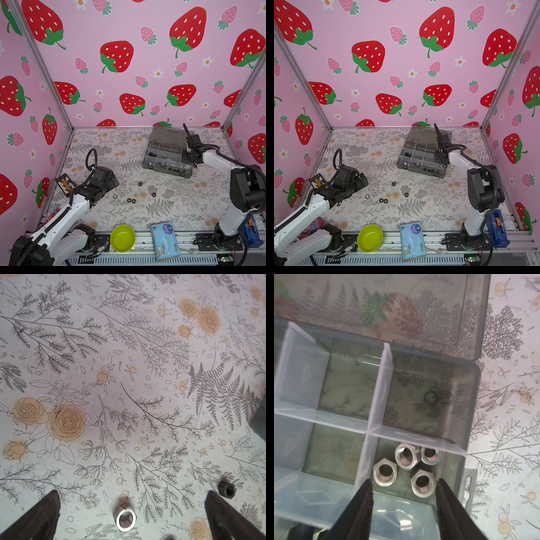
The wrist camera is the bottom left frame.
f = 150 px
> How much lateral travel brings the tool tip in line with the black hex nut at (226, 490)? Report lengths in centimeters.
right 14 centimeters
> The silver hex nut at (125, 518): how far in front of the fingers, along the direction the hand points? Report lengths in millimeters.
44 millimeters
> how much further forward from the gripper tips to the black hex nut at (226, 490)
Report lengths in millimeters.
91 millimeters
